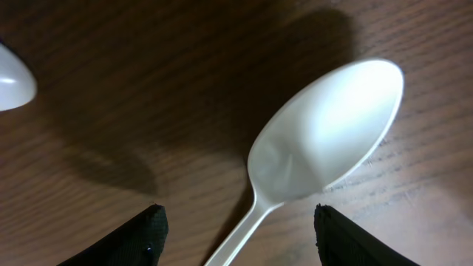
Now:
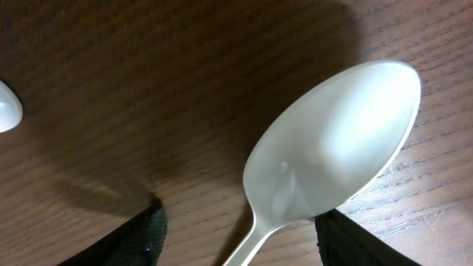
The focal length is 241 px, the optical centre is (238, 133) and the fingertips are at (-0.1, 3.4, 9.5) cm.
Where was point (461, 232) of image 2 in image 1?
[440, 207]
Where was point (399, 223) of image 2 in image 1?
[383, 199]
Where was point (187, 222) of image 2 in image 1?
[187, 197]
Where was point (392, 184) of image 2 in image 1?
[375, 160]
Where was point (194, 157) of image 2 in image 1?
[192, 132]
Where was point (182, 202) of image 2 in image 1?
[183, 177]
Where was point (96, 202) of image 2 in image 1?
[102, 175]
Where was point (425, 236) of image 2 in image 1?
[407, 211]
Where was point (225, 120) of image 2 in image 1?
[220, 97]
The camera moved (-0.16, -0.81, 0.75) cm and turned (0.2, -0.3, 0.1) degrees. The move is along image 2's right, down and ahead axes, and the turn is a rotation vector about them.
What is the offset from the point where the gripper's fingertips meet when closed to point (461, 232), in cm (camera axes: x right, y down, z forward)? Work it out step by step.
Same point in image 1: (440, 207)
Lens distortion: small
Without the rotation = (440, 207) rotated by (-0.2, 0.3, -0.1) degrees = (443, 208)
Shift in y = 208 - 232 = -24 px
Pixels from centre = 208 - 133 = 75 px
Depth = (focal length · move down - pixels from centre · move ahead) / shift = (241 · (-0.81) - 75 · 0.75) / (-24) = (-195.21 - 56.25) / (-24) = -251.46 / (-24) = 10.5 cm
Right of the camera = (x - centre x) · depth / focal length = (461 - 238) · 10.5 / 241 = 9.7 cm
Down from the camera = (y - centre y) · depth / focal length = (232 - 133) · 10.5 / 241 = 4.3 cm
From the fingertips = (right, down, depth) - fingertips = (9.7, 4.3, 10.5) - (-0.1, 3.4, 9.5) = (9.8, 0.9, 1.0) cm
Between the fingers? no
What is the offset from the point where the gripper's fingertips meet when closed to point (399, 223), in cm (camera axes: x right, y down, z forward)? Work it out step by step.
Same point in image 1: (383, 199)
Lens distortion: small
Without the rotation = (383, 199) rotated by (-0.2, 0.3, -0.1) degrees = (385, 200)
Shift in y = 200 - 223 = -23 px
Pixels from centre = 200 - 133 = 67 px
Depth = (focal length · move down - pixels from centre · move ahead) / shift = (241 · (-0.81) - 67 · 0.75) / (-23) = (-195.21 - 50.25) / (-23) = -245.46 / (-23) = 10.7 cm
Right of the camera ≈ 7.3 cm
Down from the camera ≈ 4.1 cm
From the fingertips = (right, down, depth) - fingertips = (7.3, 4.1, 10.7) - (-0.1, 3.4, 9.5) = (7.4, 0.7, 1.2) cm
Between the fingers? no
